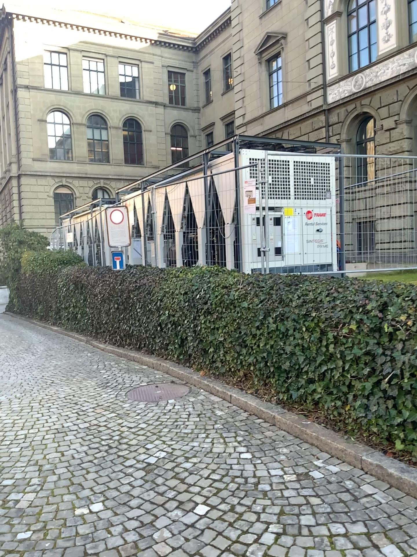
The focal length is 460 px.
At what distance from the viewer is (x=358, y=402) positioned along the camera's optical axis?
3496 mm

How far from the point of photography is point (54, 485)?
3.18 meters

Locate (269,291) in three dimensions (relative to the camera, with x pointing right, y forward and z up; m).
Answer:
(0.63, 4.70, -0.19)

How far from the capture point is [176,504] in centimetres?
288

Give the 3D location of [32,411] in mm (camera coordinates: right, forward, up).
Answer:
(-1752, 4621, -1387)

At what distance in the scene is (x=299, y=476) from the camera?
3113mm

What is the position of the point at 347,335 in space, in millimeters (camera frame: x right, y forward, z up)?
(1119, 3693, -500)

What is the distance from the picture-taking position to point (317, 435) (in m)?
3.59

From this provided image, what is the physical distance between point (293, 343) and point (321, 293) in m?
0.52

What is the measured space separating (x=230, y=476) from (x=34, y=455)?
1.60m

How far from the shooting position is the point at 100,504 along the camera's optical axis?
292 cm

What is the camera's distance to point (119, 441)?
382cm

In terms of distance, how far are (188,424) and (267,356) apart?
102 cm

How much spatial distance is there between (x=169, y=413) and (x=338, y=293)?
1.94 meters

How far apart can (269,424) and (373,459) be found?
102 cm

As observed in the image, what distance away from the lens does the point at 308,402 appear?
13.1ft

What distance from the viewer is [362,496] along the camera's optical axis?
9.35 feet
